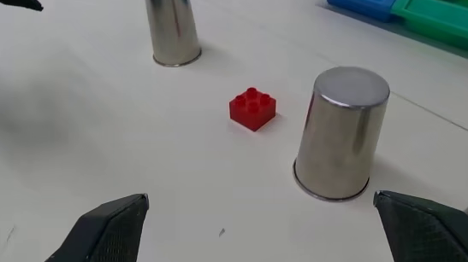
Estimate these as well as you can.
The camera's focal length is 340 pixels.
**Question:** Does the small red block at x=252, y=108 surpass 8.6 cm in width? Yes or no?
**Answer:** No

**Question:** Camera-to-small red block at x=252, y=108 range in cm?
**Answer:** 31.4

